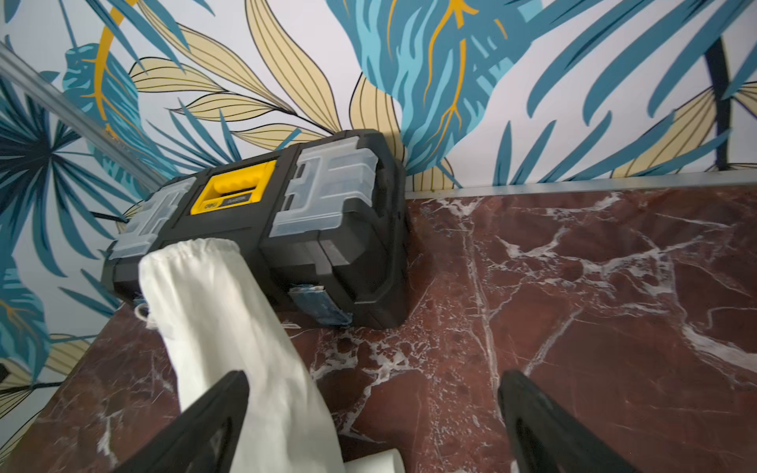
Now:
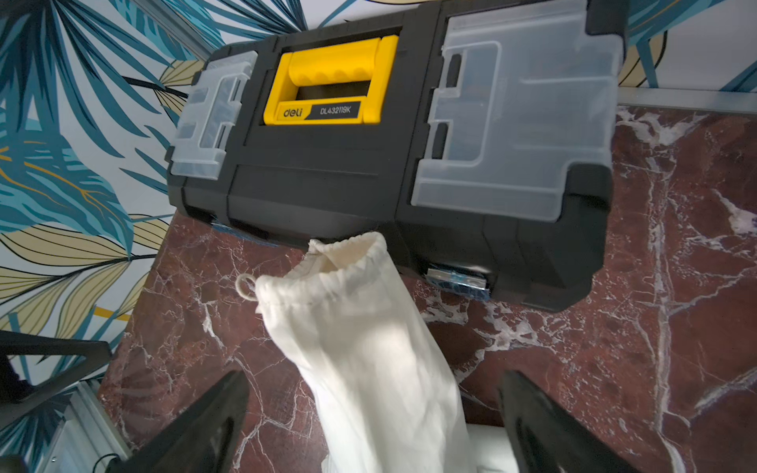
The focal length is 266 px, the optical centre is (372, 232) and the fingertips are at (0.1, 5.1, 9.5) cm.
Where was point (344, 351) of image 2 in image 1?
[191, 298]
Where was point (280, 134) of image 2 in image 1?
[199, 218]
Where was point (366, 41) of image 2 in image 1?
[260, 164]
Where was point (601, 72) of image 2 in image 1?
[361, 162]
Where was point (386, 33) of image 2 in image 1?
[271, 159]
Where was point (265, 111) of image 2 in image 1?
[193, 207]
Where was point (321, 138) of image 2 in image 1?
[224, 215]
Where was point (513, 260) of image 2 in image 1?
[320, 256]
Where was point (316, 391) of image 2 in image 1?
[171, 337]
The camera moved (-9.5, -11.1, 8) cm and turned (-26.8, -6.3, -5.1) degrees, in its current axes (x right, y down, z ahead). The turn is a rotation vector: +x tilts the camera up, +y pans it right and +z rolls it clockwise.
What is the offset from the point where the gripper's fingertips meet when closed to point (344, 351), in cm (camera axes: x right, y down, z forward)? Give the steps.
In image 1: (191, 298)
Lens distortion: small
Without the rotation = (191, 298) rotated by (26.8, 6.3, 5.1) degrees = (230, 157)
Disparity in y = 157 - 351 = -194 px
Pixels from centre = 157 - 232 = -75 px
Depth = (focal length * move down - pixels from centre * move ahead) / disparity = (266 * (-11.1) - (-75) * 8) / (-194) = (-2952.6 - (-600)) / (-194) = -2352.6 / (-194) = 12.1 cm
Right of the camera: about -1.2 cm
Down from the camera: about 5.1 cm
Offset = (right, down, depth) - fingertips = (-1.2, 5.1, 12.1) - (0.1, 5.1, 9.5) = (-1.3, 0.0, 2.6) cm
Would closing now pinch that exact spot? no
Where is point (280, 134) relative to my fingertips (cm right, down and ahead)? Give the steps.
In image 1: (199, 218)
Lens distortion: small, but non-square pixels can throw off triangulation
Depth by eye: about 23.2 cm
Right of the camera: about -8.0 cm
Down from the camera: about -8.0 cm
Offset = (right, down, depth) - fingertips = (-8.0, -8.0, 23.2) - (0.1, 5.1, 9.5) = (-8.1, -13.1, 13.7) cm
Would closing now pinch that exact spot? no
